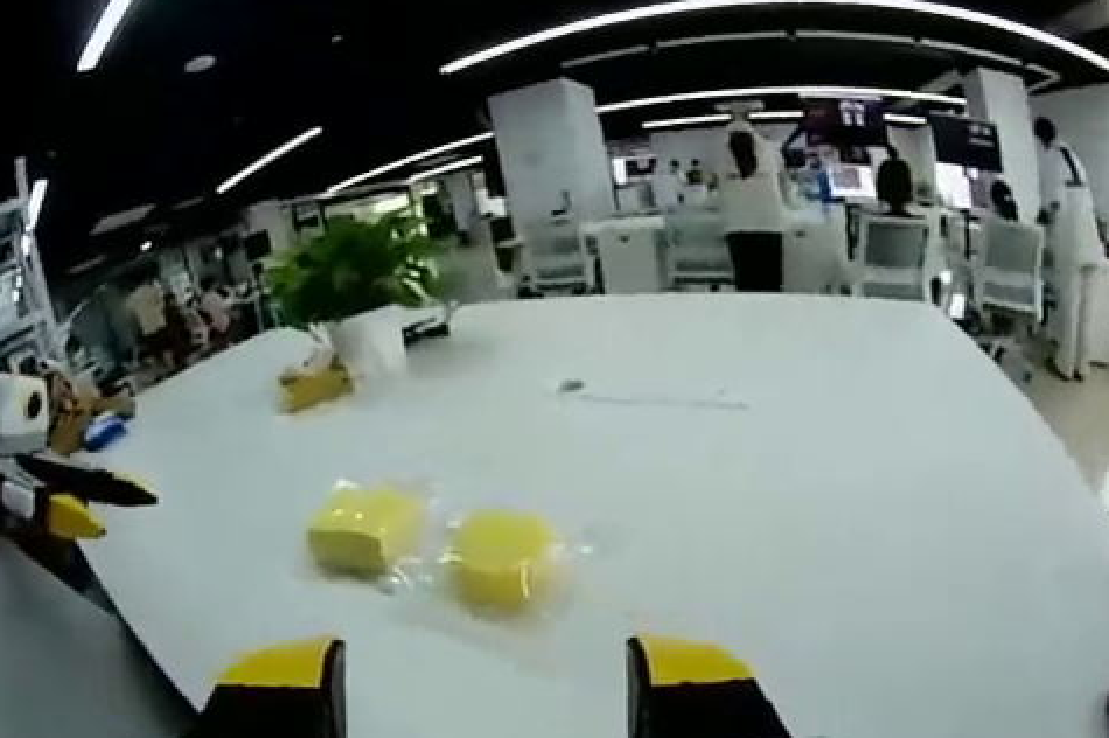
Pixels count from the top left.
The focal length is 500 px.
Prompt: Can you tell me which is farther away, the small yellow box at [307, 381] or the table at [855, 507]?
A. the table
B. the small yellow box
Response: B

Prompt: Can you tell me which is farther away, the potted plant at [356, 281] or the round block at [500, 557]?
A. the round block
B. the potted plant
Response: B

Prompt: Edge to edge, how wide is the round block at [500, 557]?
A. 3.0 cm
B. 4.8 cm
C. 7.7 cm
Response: C

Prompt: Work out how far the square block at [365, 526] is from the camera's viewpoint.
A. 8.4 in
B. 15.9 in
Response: B

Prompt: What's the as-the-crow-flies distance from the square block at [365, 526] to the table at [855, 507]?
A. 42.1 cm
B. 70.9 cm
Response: A

